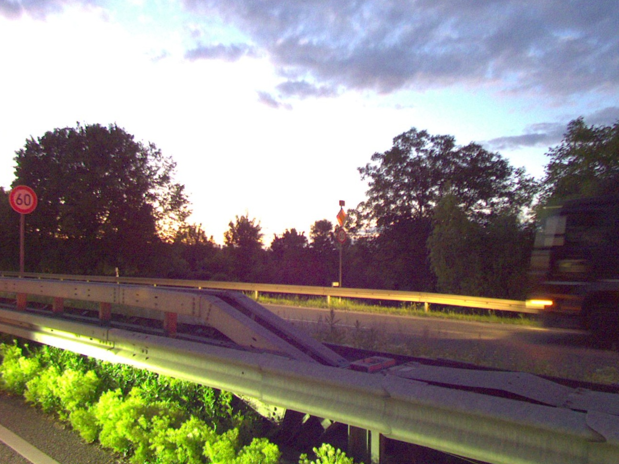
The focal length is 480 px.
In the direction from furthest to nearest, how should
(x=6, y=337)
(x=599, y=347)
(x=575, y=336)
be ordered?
(x=575, y=336), (x=599, y=347), (x=6, y=337)

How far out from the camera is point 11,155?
37071 millimetres

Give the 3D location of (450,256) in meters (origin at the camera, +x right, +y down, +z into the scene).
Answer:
(5.95, 1.00, 20.54)

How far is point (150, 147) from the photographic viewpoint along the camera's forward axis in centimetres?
3576

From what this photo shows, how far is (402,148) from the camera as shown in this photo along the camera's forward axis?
112 feet

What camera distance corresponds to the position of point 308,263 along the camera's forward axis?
40.2 m

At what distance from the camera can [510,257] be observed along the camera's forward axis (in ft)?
58.5

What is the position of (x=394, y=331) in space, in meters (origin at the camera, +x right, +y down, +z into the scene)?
(1.97, 2.26, 11.16)

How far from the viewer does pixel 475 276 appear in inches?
731

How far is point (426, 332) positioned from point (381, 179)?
82.5ft

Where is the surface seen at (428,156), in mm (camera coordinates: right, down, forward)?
(8393, -5210, 34563)

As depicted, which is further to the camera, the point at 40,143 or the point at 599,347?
the point at 40,143

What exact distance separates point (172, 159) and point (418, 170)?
61.8 ft

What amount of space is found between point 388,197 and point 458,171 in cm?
525

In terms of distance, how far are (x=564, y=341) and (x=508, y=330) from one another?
2.09 metres

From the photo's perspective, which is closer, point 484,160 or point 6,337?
point 6,337

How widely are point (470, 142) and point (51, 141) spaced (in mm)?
31954

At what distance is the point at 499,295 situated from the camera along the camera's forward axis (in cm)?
1765

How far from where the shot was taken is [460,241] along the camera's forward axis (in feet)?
66.0

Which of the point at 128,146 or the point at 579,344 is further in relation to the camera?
the point at 128,146

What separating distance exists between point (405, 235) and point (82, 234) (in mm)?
22704

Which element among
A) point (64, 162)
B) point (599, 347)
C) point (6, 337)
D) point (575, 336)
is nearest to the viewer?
point (6, 337)

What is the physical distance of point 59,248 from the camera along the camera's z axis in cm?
4172
